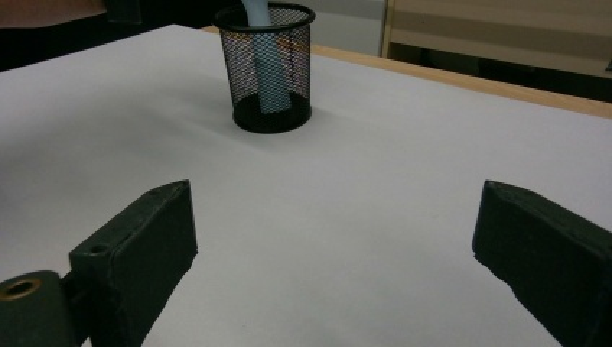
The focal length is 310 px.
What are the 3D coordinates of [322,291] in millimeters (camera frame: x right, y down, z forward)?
(10, 67, 178)

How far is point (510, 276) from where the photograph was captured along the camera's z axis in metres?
0.08

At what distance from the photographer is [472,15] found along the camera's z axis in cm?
121.0

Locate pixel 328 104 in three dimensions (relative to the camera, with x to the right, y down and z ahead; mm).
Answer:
(25, -76, 351)

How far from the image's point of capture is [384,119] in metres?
0.32

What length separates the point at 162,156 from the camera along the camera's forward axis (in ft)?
0.93

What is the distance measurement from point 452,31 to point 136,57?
49.00 inches

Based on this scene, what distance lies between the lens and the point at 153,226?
0.07 m

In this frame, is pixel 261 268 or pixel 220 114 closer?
pixel 261 268

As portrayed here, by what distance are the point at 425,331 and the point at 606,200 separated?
0.591 feet

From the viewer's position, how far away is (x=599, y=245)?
62 millimetres

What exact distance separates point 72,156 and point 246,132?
15.9 cm

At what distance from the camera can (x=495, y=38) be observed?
3.977ft

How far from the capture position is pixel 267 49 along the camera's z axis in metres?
0.26

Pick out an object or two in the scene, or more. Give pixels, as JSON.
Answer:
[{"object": "mesh cup", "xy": [243, 68]}]

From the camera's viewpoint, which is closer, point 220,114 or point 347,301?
point 347,301

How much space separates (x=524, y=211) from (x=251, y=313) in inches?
5.54

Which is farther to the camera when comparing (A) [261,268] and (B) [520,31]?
(B) [520,31]
